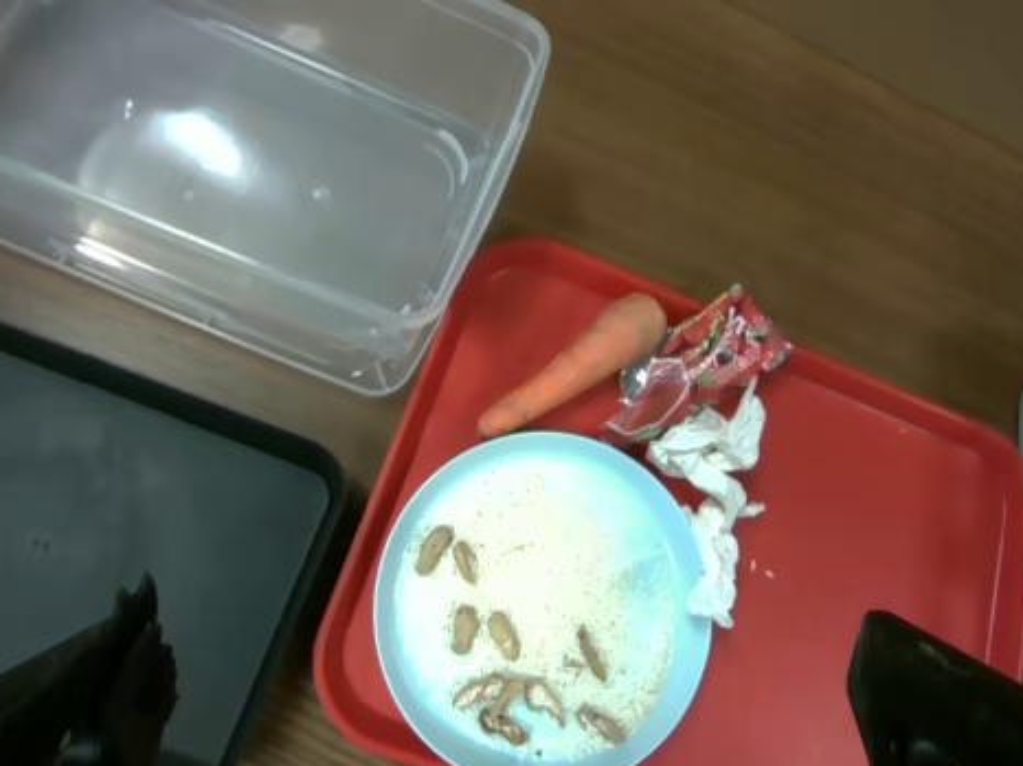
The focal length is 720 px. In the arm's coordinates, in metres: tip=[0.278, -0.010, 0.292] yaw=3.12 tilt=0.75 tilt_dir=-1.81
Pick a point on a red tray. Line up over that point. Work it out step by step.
Red tray: at (896, 527)
Where the gripper would land: (394, 607)
Gap right in the picture ≈ 0.315 m
Gap up in the picture ≈ 0.050 m
Picture right, in the arm's axes = (cos(yaw), sin(yaw)) = (cos(3.12), sin(3.12)) = (-1.000, 0.022)
Picture up, in the arm's axes = (-sin(yaw), cos(yaw)) = (-0.022, -1.000)
Move = gap right × picture right + gap up × picture up = 0.315 × (-1.000, 0.022) + 0.050 × (-0.022, -1.000) = (-0.316, -0.043) m
Goal = tip + move = (0.278, -0.010) + (-0.316, -0.043) = (-0.038, -0.053) m
Distance to move = √((-0.316)² + (-0.043)²) = 0.319 m
Already lined up (within 0.02 m)? 0.319 ≥ 0.02, so no
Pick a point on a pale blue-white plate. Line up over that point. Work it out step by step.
Pale blue-white plate: at (637, 505)
Where the gripper would land: (394, 607)
Gap right in the picture ≈ 0.134 m
Gap up in the picture ≈ 0.057 m
Picture right, in the arm's axes = (cos(yaw), sin(yaw)) = (cos(3.12), sin(3.12)) = (-1.000, 0.022)
Picture up, in the arm's axes = (-sin(yaw), cos(yaw)) = (-0.022, -1.000)
Move = gap right × picture right + gap up × picture up = 0.134 × (-1.000, 0.022) + 0.057 × (-0.022, -1.000) = (-0.135, -0.054) m
Goal = tip + move = (0.278, -0.010) + (-0.135, -0.054) = (0.143, -0.064) m
Distance to move = √((-0.135)² + (-0.054)²) = 0.145 m
Already lined up (within 0.02 m)? 0.145 ≥ 0.02, so no
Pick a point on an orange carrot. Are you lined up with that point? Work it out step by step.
Orange carrot: at (624, 336)
Where the gripper would land: (394, 607)
Gap right in the picture ≈ 0.122 m
Gap up in the picture ≈ 0.152 m
Picture right, in the arm's axes = (cos(yaw), sin(yaw)) = (cos(3.12), sin(3.12)) = (-1.000, 0.022)
Picture up, in the arm's axes = (-sin(yaw), cos(yaw)) = (-0.022, -1.000)
Move = gap right × picture right + gap up × picture up = 0.122 × (-1.000, 0.022) + 0.152 × (-0.022, -1.000) = (-0.125, -0.149) m
Goal = tip + move = (0.278, -0.010) + (-0.125, -0.149) = (0.153, -0.159) m
Distance to move = √((-0.125)² + (-0.149)²) = 0.194 m
Lined up (within 0.02 m)? 0.194 ≥ 0.02, so no
